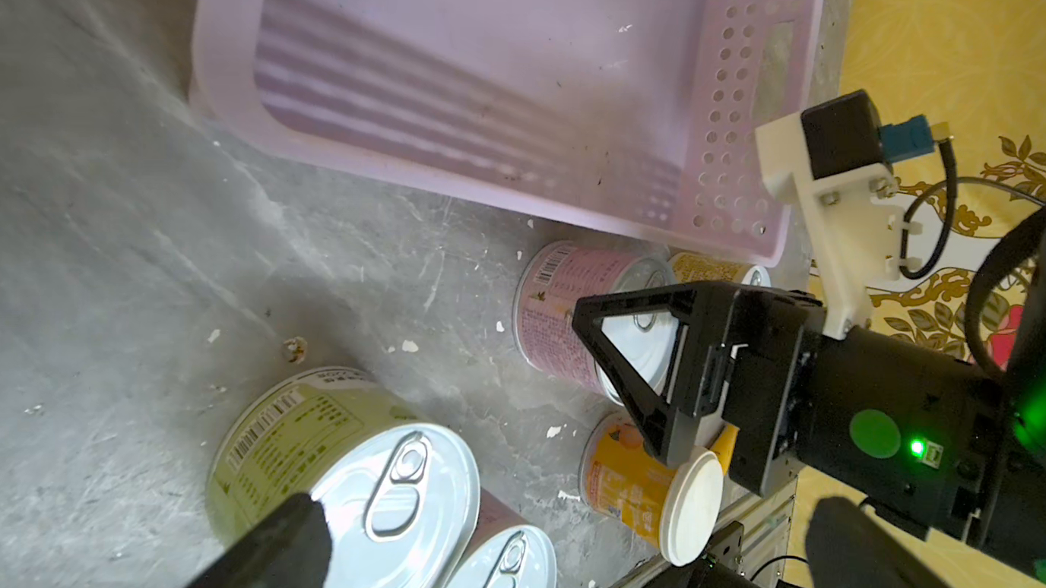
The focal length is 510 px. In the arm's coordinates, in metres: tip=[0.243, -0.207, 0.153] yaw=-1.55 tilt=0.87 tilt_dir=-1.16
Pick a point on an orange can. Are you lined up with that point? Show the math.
Orange can: pixel (665, 501)
Going straight down, the gripper lands at: (271, 331)
Gap right in the picture ~ 0.182 m
Gap up in the picture ~ -0.133 m
Picture right, in the arm's axes = (cos(yaw), sin(yaw)) = (cos(-1.55), sin(-1.55)) = (0.021, -1.000)
Picture up, in the arm's axes = (-sin(yaw), cos(yaw)) = (1.000, 0.021)
Move = gap right * picture right + gap up * picture up = 0.182 * (0.021, -1.000) + (-0.133) * (1.000, 0.021) = (-0.129, -0.185) m
Goal = tip + move = (0.243, -0.207) + (-0.129, -0.185) = (0.114, -0.392) m
Distance to move = sqrt((-0.129)**2 + (-0.185)**2) = 0.226 m
Lined up (within 0.02 m)? 0.226 >= 0.02, so no
